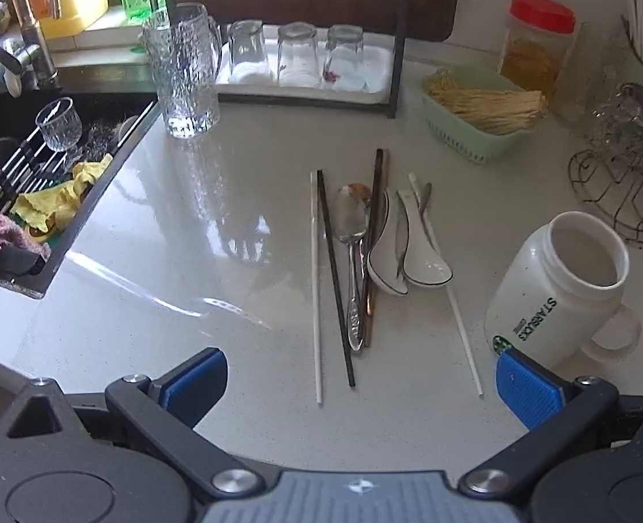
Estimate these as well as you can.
So is the point at column 631, row 374 further from the camera than 10 centimeters, would you say? Return a boolean. true
Is the point at column 277, row 302 or the point at column 69, row 198 the nearer one? Reply in plain English. Looking at the point at column 277, row 302 and the point at column 69, row 198, what sits nearer the lens is the point at column 277, row 302.
Compute the norm of the vector from the point at column 254, row 421 to the point at column 124, row 111. In centimetres, please. Reply in plain English. From the point at column 254, row 421 to the point at column 124, row 111 it is 54.5 centimeters.
The point at column 69, row 198 from the point at column 277, row 302, distance (centimetres)? Reply in plain English. The vector from the point at column 69, row 198 to the point at column 277, row 302 has a length of 37.0 centimeters.
